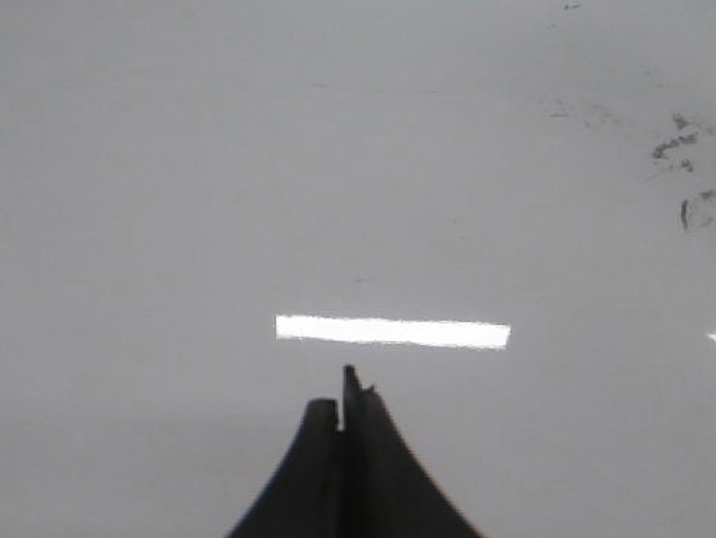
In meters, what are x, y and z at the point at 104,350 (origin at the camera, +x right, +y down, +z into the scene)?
(-0.120, 0.038, 0.331)

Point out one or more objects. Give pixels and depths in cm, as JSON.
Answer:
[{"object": "board", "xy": [95, 215], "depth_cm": 34.0}]

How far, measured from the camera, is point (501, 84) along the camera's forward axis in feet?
1.153

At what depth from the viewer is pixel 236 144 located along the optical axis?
1.134 feet

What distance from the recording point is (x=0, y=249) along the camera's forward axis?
33.9 centimetres

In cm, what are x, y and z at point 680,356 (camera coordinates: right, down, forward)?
(15.1, 4.1, 33.5)

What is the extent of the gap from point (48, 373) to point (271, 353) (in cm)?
10.4

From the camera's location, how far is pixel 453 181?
34.5cm

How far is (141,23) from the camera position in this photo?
353 millimetres

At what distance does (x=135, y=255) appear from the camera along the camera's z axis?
1.107ft

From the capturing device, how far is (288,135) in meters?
0.347

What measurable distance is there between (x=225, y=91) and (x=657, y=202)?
219mm

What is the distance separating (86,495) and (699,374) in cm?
28.7

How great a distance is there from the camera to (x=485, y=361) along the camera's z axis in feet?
1.092

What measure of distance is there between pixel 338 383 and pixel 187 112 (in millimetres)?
152
